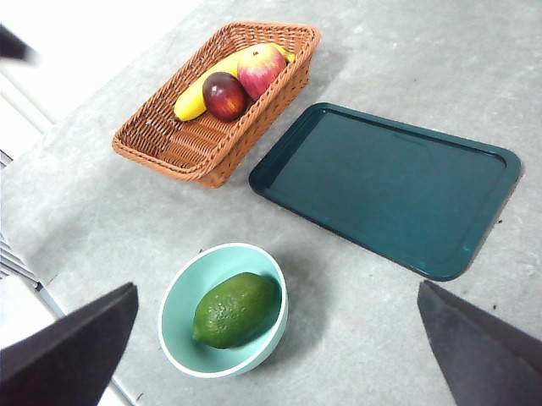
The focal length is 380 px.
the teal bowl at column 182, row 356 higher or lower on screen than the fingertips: lower
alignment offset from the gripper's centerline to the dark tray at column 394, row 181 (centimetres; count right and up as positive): +12.7, -5.8
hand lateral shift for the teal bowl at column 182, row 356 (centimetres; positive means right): -8.2
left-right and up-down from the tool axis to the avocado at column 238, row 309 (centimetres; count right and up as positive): -3.5, -13.8
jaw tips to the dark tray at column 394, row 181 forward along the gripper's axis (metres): 0.292
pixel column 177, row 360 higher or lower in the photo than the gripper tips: lower
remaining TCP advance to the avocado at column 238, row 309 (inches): 6.9
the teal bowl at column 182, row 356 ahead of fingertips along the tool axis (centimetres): 15.3
